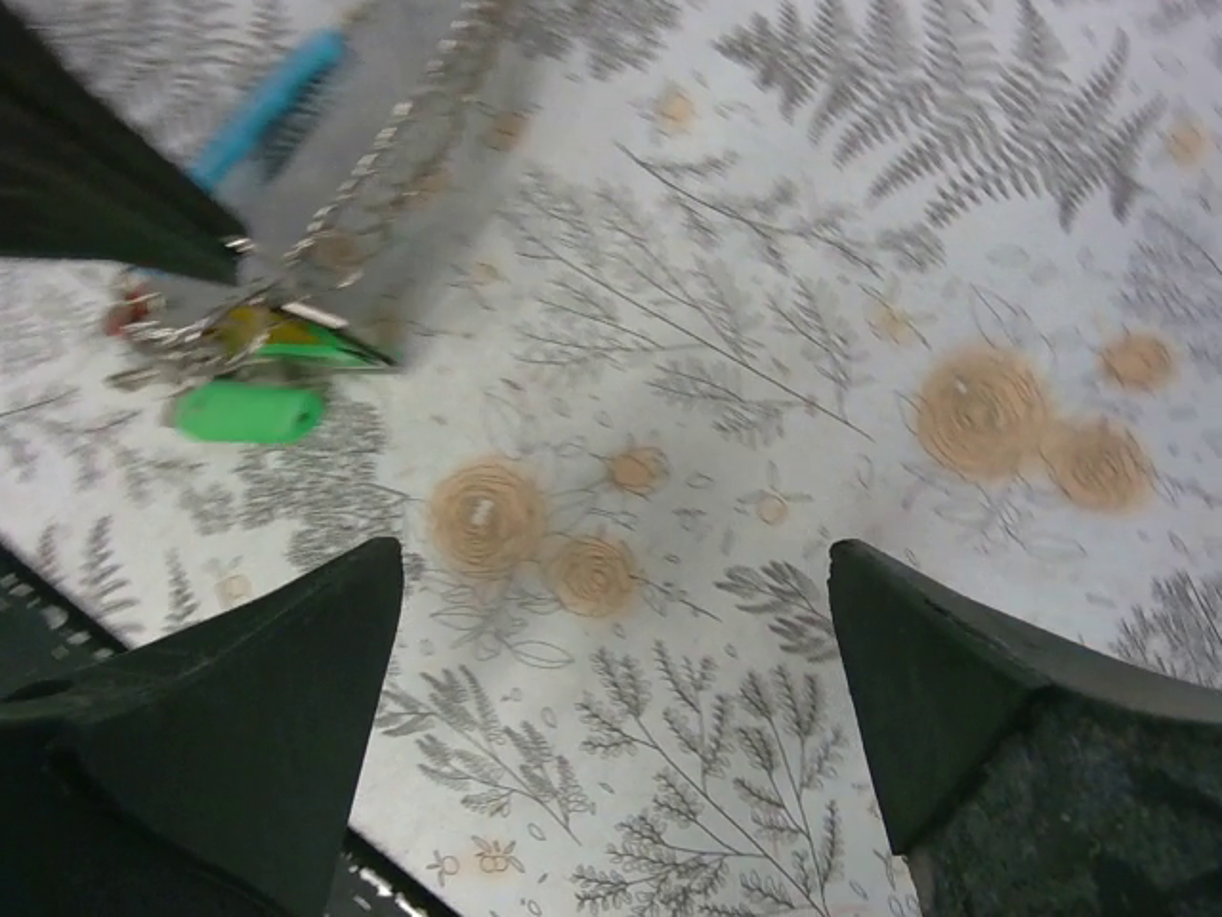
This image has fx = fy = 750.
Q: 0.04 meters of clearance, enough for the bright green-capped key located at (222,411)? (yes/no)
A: Yes
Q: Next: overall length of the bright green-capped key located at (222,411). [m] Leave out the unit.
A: 0.051
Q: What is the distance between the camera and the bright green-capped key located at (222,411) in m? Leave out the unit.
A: 0.254
